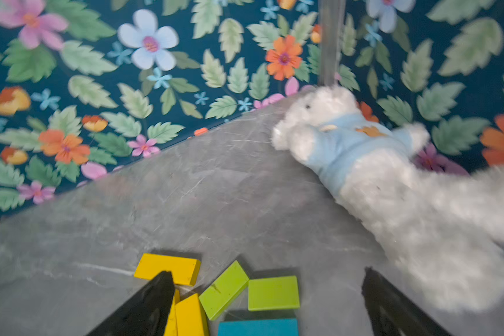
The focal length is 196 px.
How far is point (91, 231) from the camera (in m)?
0.364
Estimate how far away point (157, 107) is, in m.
0.387
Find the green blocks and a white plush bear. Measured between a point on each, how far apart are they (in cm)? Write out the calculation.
Green blocks: pixel (272, 293), depth ≈ 23.4 cm
White plush bear: pixel (383, 181), depth ≈ 19.0 cm
Offset in the image plane ≈ 16.4 cm
Depth offset = 23.4 - 19.0 = 4.4 cm
Total distance = sqrt(offset in the image plane^2 + depth offset^2) = sqrt(16.4^2 + 4.4^2) = 17.0 cm
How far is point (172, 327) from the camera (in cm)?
23.4
